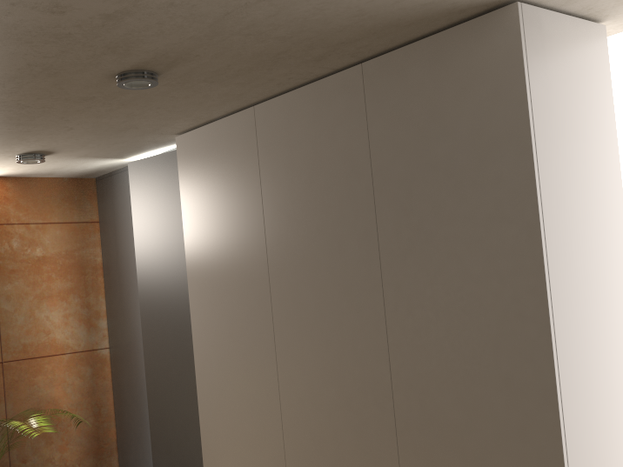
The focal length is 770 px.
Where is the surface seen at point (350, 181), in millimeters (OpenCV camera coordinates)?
(172, -232, 3451)

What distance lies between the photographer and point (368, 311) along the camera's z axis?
339cm

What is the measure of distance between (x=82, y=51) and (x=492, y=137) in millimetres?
1564

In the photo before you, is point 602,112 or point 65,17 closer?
point 65,17

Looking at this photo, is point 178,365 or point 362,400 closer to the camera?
point 362,400

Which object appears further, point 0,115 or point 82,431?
point 82,431

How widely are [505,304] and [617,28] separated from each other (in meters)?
1.33

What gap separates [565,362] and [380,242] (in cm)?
94

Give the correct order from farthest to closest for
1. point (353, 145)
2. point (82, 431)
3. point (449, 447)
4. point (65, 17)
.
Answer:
point (82, 431)
point (353, 145)
point (449, 447)
point (65, 17)

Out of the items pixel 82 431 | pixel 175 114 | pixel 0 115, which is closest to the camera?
pixel 0 115

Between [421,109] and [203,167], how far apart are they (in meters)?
1.64

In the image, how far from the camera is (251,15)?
106 inches

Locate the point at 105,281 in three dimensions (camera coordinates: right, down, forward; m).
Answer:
(-1.57, 0.37, 5.87)

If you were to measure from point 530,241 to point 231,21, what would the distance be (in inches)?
51.6

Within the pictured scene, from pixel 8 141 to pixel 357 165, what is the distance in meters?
2.14

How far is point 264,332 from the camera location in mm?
3976

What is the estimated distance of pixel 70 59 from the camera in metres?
2.99

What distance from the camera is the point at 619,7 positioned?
2994 millimetres

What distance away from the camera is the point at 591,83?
9.96 feet

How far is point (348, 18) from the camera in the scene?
2.83 m

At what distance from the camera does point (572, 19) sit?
9.82 ft

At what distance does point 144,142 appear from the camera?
186 inches

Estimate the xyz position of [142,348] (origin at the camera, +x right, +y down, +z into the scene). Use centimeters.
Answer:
(-120, 82, 546)
